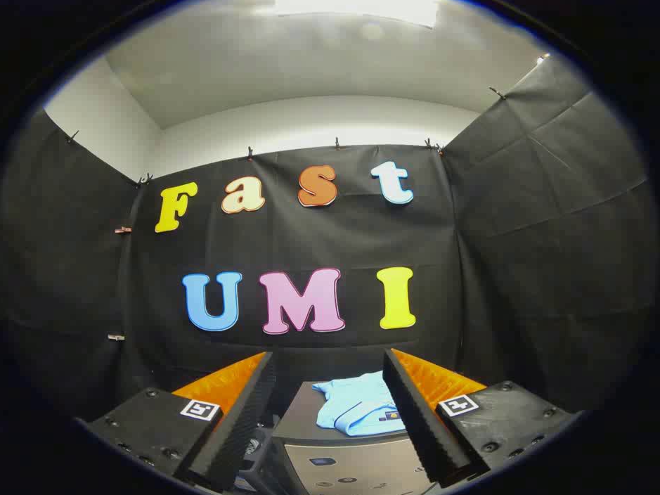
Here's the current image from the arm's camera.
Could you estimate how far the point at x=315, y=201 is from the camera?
roughly 1111 millimetres

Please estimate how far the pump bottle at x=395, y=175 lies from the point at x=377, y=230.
not in the image

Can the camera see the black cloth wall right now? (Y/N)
Y

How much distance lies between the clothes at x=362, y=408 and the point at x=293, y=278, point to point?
roughly 722 millimetres

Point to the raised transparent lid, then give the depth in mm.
raised transparent lid not found

